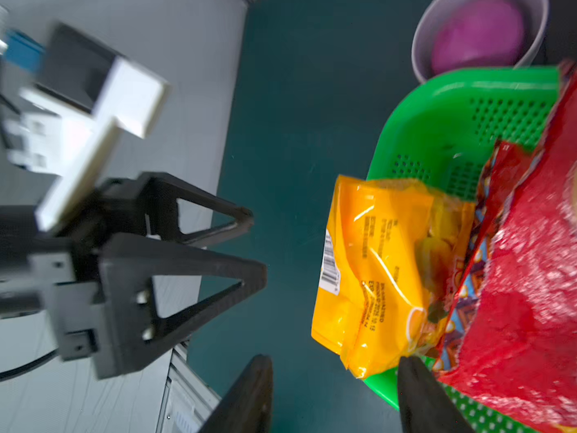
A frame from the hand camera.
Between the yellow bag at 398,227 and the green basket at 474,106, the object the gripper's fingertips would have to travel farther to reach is the green basket.
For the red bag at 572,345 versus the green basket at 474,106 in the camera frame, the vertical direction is down.
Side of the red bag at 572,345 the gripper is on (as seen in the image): left
